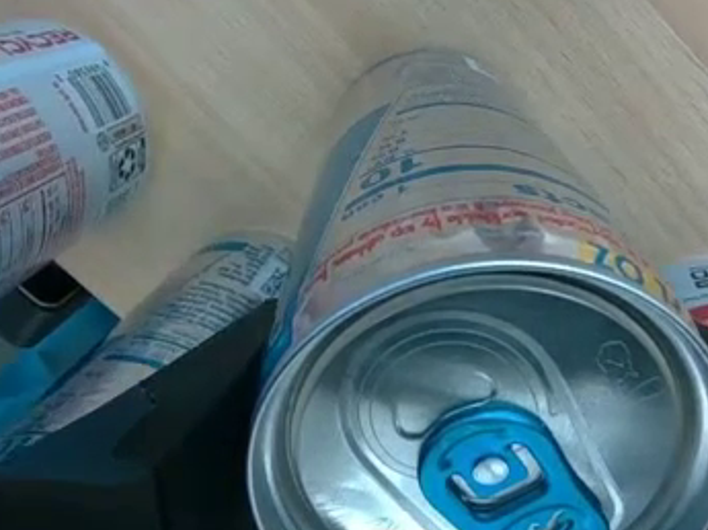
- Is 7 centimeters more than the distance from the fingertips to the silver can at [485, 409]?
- Yep
